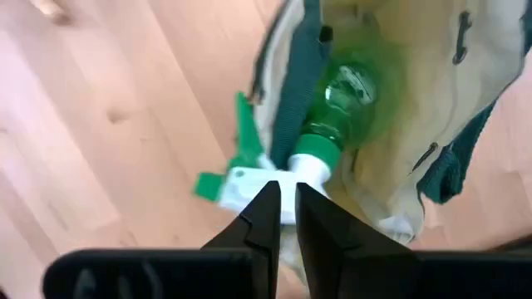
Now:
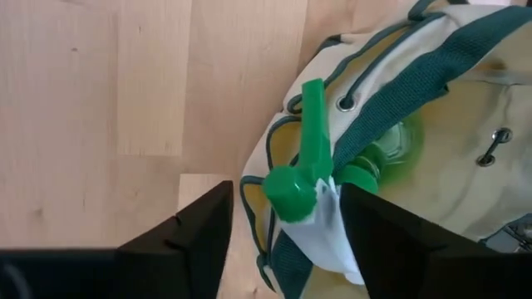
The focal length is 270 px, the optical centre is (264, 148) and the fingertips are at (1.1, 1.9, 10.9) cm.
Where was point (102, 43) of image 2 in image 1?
[151, 128]
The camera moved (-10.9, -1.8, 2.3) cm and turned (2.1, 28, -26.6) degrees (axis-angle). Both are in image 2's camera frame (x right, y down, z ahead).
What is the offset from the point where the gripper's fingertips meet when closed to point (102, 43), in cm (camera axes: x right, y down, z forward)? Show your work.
In image 1: (151, 128)
Lens distortion: small
Without the rotation = (151, 128) rotated by (-2.1, -28, 26.6) degrees = (-24, 24)
Disparity in x = -24 − 102 = -126 px
Pixels from centre = -24 − 264 = -288 px
Depth = (focal length × move right − pixels from centre × move ahead) ÷ disparity = (270 × (-10.9) − (-288) × 2.3) ÷ (-126) = (-2943 − (-662.4)) ÷ (-126) = -2280.6 ÷ (-126) = 18.1 cm
Right of the camera = (x − centre x) × depth ÷ focal length = (102 − 264) × 18.1 ÷ 270 = -10.9 cm
Down from the camera = (y − centre y) × depth ÷ focal length = (43 − 148) × 18.1 ÷ 270 = -7.0 cm
Offset = (right, down, depth) − fingertips = (-10.9, -7.0, 18.1) − (1.1, 1.9, 10.9) = (-12.0, -8.9, 7.2) cm
Between the fingers? no
